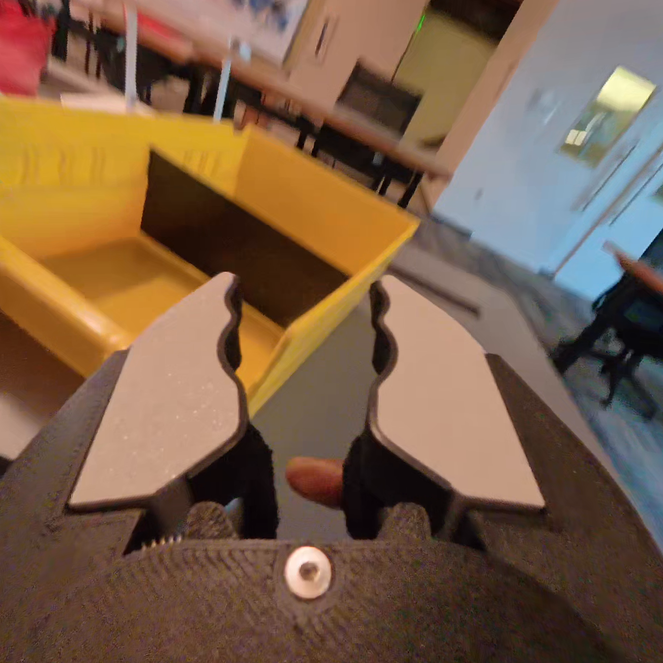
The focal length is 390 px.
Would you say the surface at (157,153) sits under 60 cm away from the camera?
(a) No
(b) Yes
b

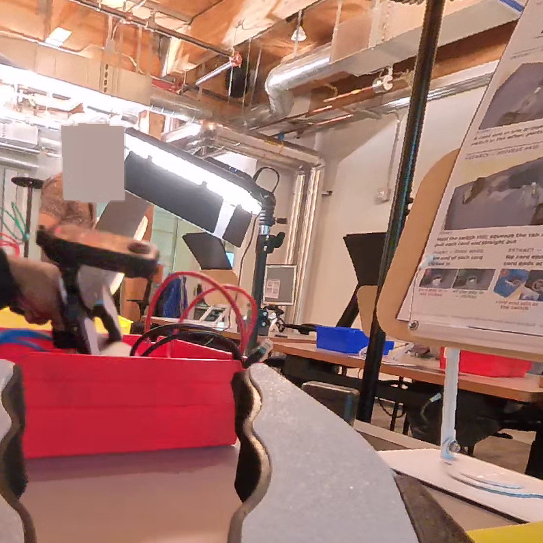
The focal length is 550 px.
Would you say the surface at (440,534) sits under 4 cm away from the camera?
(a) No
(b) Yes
a

